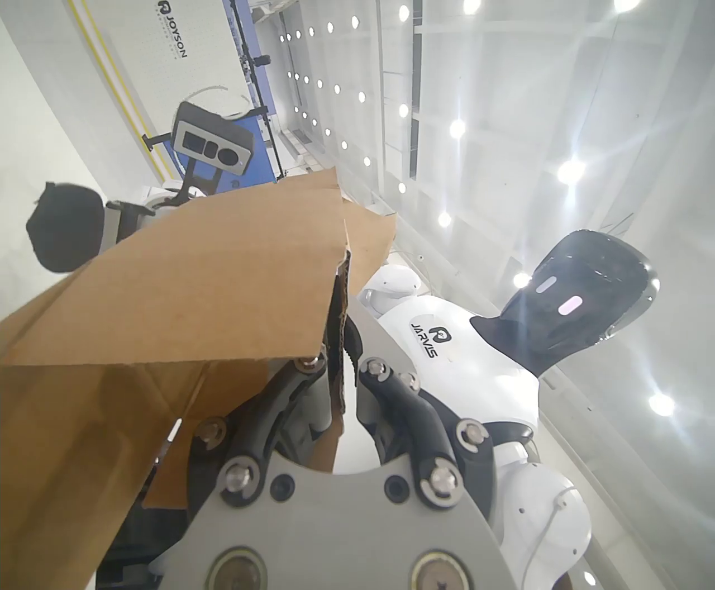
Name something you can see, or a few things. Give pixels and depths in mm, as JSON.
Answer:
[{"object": "carton", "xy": [183, 290], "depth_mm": 82}]

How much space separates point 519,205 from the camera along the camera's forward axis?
166.93 inches

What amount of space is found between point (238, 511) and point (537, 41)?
16.921 ft

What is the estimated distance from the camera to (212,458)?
2.65 inches

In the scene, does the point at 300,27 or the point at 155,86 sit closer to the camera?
the point at 155,86

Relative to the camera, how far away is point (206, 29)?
200.8 cm

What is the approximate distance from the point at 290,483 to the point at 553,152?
5114mm

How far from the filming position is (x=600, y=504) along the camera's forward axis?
386.0 centimetres

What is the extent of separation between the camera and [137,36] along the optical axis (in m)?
1.906

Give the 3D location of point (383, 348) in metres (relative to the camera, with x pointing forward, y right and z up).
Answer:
(0.100, 0.016, -0.018)

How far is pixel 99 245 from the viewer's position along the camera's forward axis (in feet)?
0.594

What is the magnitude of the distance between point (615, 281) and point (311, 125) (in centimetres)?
878.9

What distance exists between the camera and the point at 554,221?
13.033ft

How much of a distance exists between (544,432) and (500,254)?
134.99 inches

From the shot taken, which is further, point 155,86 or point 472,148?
point 472,148

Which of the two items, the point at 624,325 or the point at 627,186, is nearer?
the point at 624,325

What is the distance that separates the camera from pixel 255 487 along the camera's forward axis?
0.187ft

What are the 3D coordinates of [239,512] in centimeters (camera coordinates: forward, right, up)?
(5.4, -2.1, -4.4)
